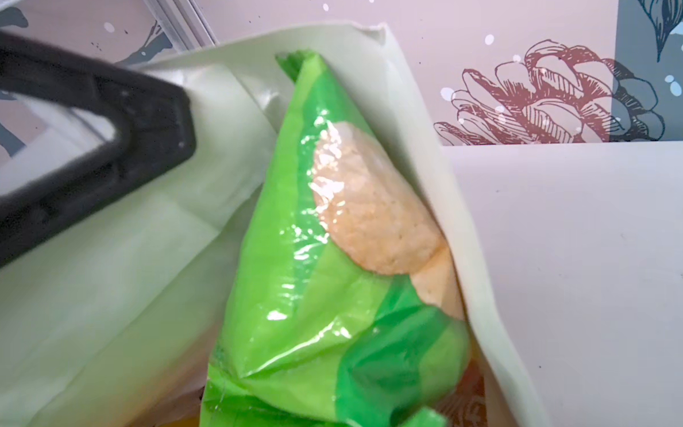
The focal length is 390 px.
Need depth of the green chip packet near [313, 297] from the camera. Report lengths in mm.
89 mm
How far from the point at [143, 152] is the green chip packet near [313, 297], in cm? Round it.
5 cm
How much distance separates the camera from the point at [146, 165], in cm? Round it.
9 cm
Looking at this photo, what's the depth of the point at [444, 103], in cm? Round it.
51 cm
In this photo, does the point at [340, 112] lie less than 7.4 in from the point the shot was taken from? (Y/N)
Y
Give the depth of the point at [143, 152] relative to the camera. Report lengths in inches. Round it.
4 in
